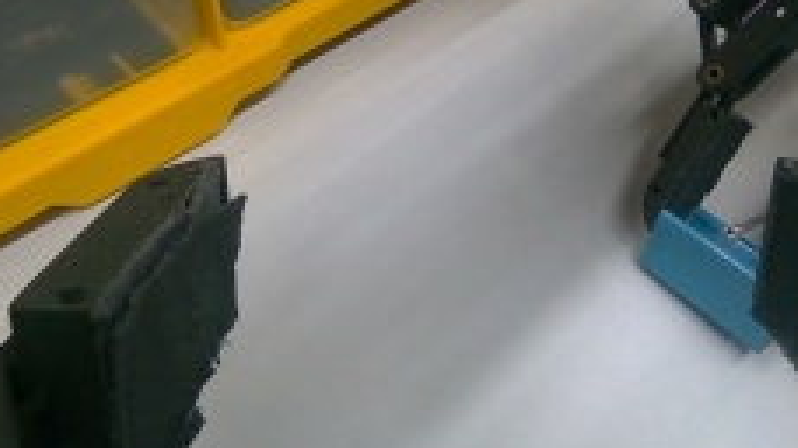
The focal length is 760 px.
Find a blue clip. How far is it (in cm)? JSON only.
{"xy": [701, 260], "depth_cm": 20.8}
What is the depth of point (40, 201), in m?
0.21
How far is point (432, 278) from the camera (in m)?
0.22
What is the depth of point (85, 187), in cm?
22.3
